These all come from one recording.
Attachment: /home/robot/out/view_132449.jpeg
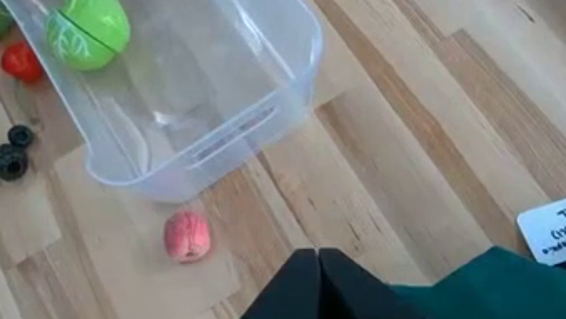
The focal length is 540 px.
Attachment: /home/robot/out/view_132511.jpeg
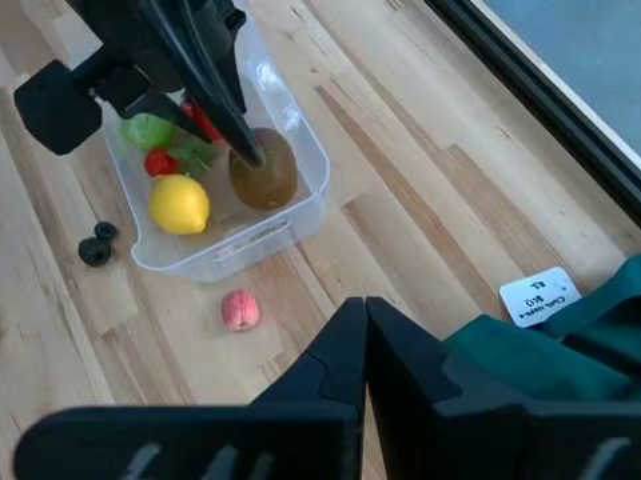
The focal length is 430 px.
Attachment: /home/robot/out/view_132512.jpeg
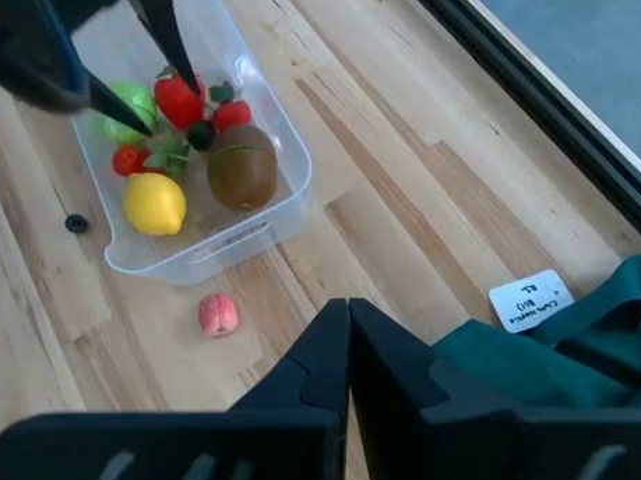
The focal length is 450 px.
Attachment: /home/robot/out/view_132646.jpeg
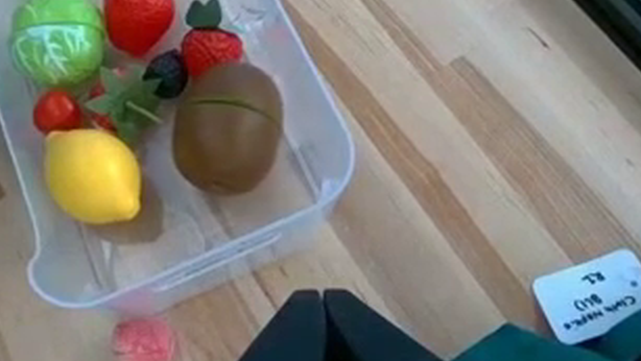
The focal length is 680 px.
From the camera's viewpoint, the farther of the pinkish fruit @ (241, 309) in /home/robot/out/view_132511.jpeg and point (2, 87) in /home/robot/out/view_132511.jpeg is point (2, 87) in /home/robot/out/view_132511.jpeg.
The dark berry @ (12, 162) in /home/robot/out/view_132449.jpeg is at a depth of 0.356 m.
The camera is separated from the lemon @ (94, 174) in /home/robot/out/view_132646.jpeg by 0.314 m.
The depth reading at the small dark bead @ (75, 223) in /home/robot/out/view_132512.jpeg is 0.369 m.
